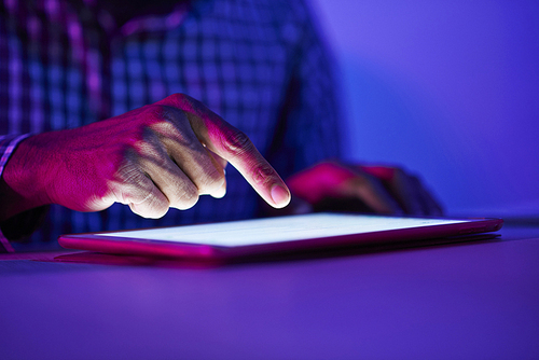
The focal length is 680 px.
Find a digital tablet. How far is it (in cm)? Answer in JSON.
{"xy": [275, 236], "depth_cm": 42.2}
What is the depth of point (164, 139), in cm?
52.7
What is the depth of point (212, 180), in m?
0.548
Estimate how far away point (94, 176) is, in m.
0.534
